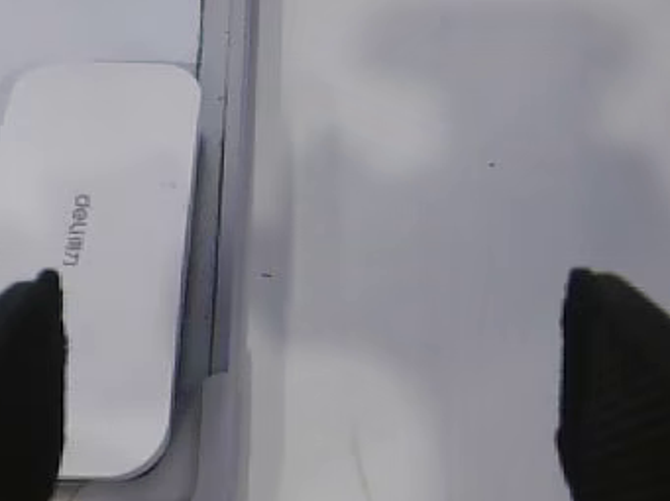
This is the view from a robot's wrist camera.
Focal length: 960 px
Prompt: What depth does the camera see the spot at pixel (354, 65) at, in inches?
Response: 14.0 inches.

Prompt: The spot at pixel (138, 368) — depth, in inches?
Response: 10.4 inches.

Prompt: What is the depth value of the spot at pixel (166, 317), in inches?
Response: 10.6 inches.

Prompt: What depth would a depth sensor at the camera report for the spot at pixel (315, 409), in inches?
Response: 11.9 inches.

Prompt: What's the as-the-crow-flies distance from the spot at pixel (55, 26) to the spot at pixel (315, 409), in inches?
Response: 6.7 inches.

Prompt: So how far away from us is the spot at pixel (390, 472) in this picture, in inches?
Response: 11.6 inches.

Prompt: what depth is the spot at pixel (55, 26) at
I need it in inches.
Response: 13.8 inches.

Prompt: Taking depth into account, what's the distance between the spot at pixel (555, 138) and the spot at pixel (390, 472), in inches?
Response: 5.2 inches.

